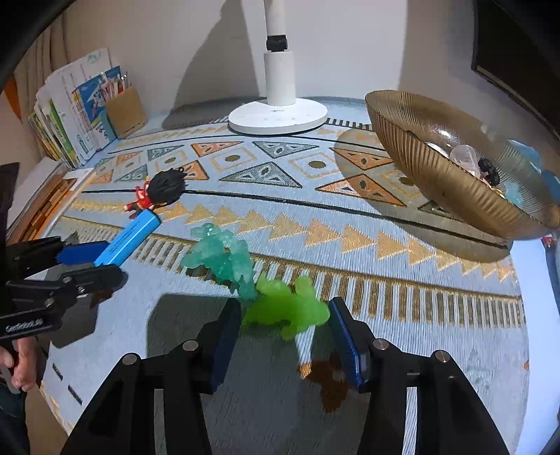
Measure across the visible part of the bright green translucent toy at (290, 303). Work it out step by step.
True size ≈ 3.7 cm
Edges: (280, 334), (301, 275)
Apparent size = √((301 − 280)² + (334 − 275)²) = 63 px
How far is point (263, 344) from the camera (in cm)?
11.5
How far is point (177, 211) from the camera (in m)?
0.186
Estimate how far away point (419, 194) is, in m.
0.184
